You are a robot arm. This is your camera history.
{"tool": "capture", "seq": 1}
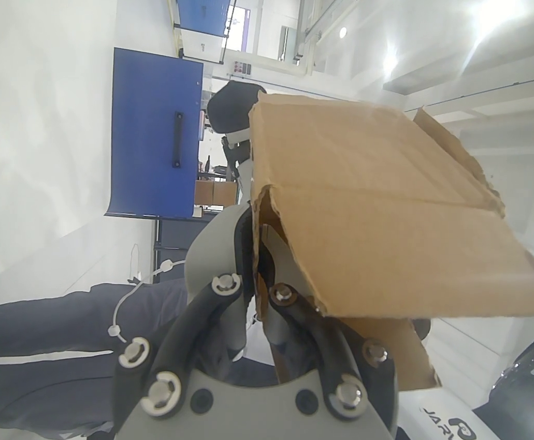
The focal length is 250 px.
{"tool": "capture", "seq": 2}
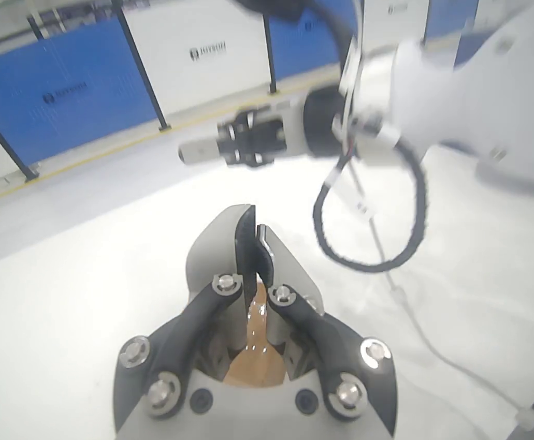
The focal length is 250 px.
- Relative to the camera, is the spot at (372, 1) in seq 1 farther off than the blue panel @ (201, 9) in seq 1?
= yes
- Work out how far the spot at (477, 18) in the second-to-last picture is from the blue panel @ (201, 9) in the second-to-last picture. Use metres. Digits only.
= 4.33
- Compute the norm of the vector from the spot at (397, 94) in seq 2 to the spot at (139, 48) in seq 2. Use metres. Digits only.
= 2.98
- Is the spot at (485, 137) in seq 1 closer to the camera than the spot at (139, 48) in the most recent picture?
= no
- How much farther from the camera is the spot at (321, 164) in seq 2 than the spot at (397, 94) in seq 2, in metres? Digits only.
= 0.40
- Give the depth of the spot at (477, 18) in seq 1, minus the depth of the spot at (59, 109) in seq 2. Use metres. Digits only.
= 1.27
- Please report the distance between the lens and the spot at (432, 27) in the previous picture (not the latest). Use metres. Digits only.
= 4.19
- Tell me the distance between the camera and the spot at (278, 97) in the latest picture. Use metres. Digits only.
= 3.09
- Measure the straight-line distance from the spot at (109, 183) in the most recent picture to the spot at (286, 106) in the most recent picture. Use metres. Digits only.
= 2.40
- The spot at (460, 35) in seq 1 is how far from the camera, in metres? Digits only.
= 3.91
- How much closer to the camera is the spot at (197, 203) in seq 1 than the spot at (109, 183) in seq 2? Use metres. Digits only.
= 1.28
